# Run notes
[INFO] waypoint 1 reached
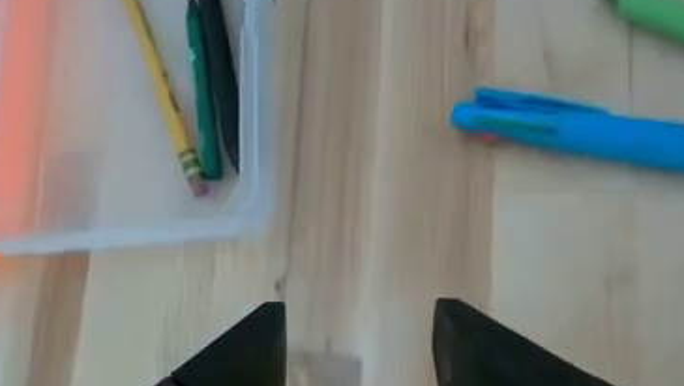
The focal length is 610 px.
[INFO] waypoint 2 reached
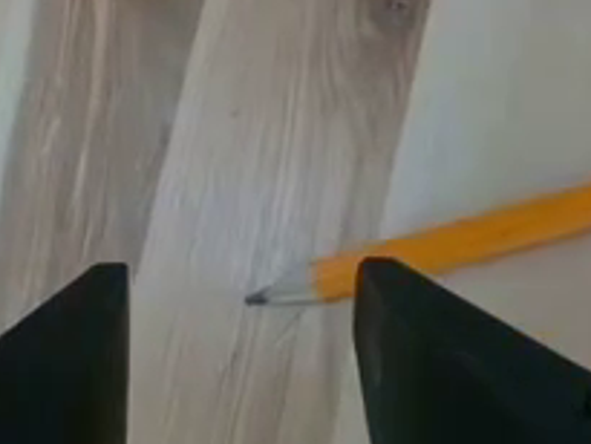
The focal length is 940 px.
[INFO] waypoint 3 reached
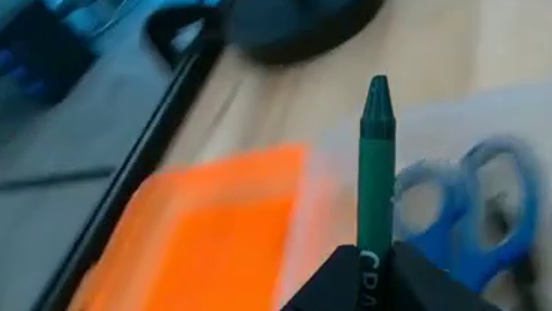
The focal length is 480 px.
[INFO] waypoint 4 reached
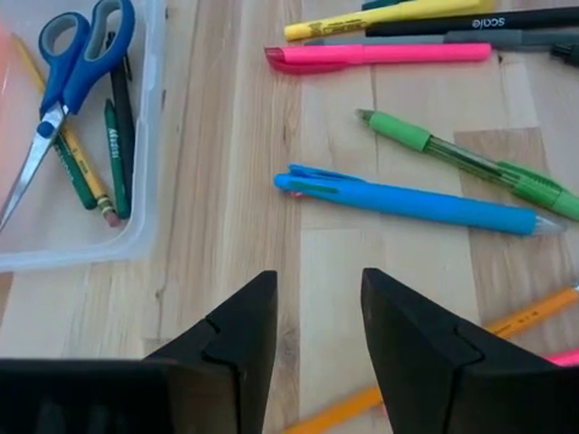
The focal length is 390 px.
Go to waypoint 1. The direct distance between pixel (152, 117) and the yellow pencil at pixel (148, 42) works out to 0.037 m.
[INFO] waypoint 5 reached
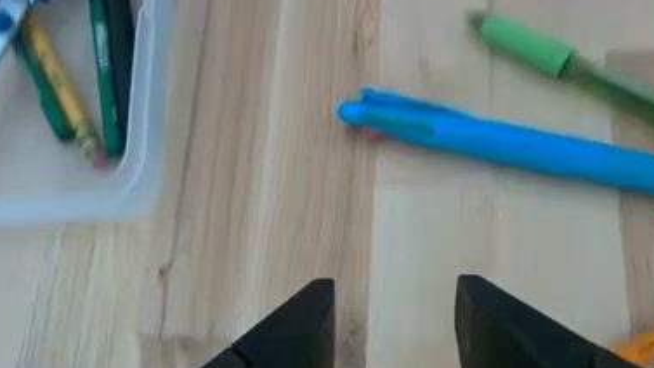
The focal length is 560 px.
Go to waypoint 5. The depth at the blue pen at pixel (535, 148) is 0.197 m.
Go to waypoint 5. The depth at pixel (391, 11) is 0.240 m.
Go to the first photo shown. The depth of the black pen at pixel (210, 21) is 0.269 m.
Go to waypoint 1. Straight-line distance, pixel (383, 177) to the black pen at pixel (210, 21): 0.108 m.
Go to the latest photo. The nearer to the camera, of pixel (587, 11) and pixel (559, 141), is pixel (559, 141).
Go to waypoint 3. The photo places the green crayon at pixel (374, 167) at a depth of 0.096 m.
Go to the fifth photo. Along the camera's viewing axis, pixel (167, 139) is 0.237 m out.
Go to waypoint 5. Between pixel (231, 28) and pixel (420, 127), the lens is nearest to pixel (420, 127).
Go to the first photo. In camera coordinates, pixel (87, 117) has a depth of 0.289 m.
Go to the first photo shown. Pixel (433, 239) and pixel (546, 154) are 0.048 m apart.
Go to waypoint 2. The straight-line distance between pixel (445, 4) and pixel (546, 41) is 0.019 m.
